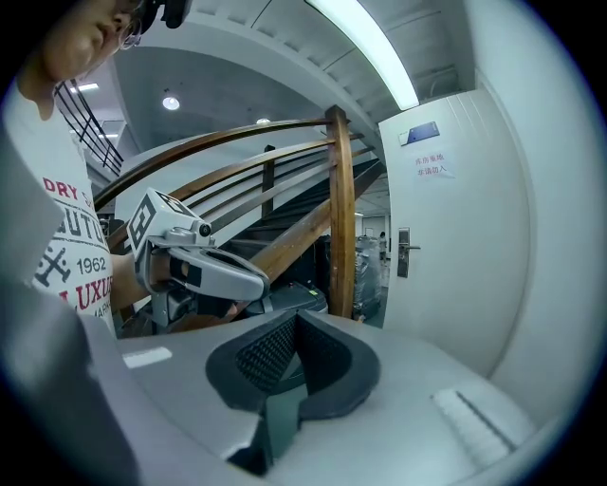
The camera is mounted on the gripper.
Depth reading at point (266, 186)? -> about 226.6cm
For this image, determine the depth of point (404, 164). -> about 83.9cm
Distance from camera: which is greater, point (223, 127) or point (256, 133)? -> point (223, 127)
